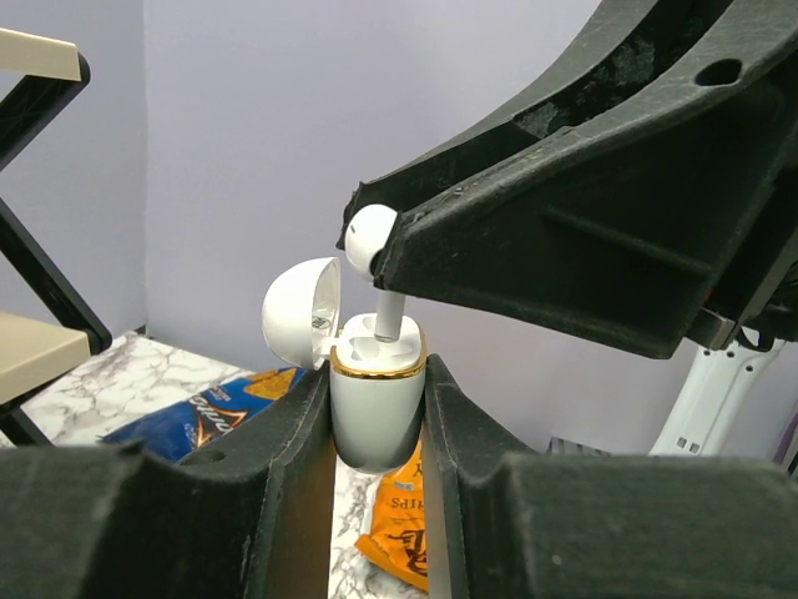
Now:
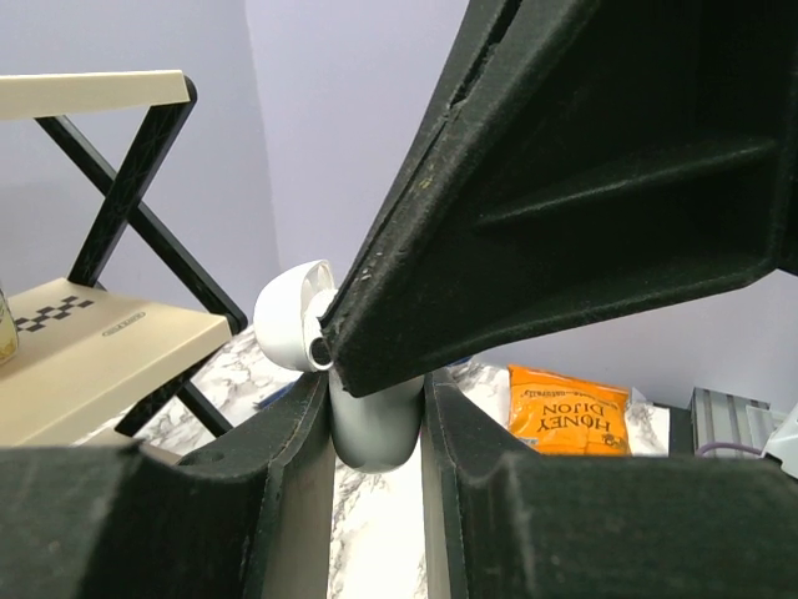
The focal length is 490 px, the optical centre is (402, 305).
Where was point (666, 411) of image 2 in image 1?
hidden
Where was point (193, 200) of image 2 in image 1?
[50, 195]
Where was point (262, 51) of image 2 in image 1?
[157, 51]
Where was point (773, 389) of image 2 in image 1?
[614, 440]
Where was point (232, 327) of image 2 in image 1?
[92, 346]
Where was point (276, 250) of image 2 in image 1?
[142, 265]
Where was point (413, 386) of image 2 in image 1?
moved
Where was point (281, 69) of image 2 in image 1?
[176, 74]
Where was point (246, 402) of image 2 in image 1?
[87, 435]
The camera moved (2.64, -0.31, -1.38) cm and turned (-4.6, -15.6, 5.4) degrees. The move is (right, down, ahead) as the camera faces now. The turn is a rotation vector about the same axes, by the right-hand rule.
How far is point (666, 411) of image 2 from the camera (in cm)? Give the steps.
Same point in image 1: hidden, so can't triangulate
Estimated depth ≈ 67.5 cm
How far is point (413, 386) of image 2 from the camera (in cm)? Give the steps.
Same point in image 1: it moved, so can't triangulate
Estimated depth ≈ 11.2 cm
